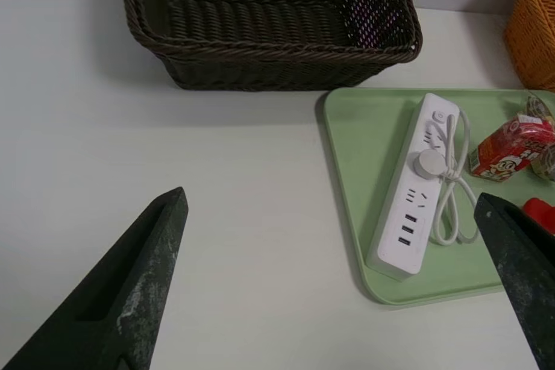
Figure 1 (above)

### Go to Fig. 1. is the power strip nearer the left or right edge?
Right

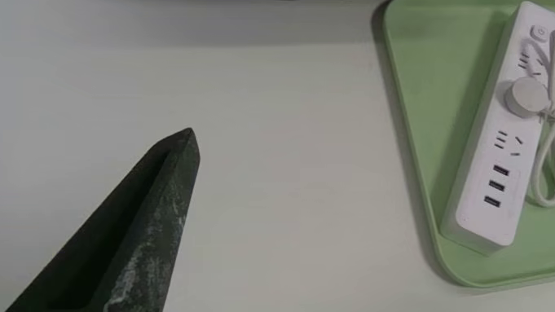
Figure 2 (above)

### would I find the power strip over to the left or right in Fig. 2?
Right

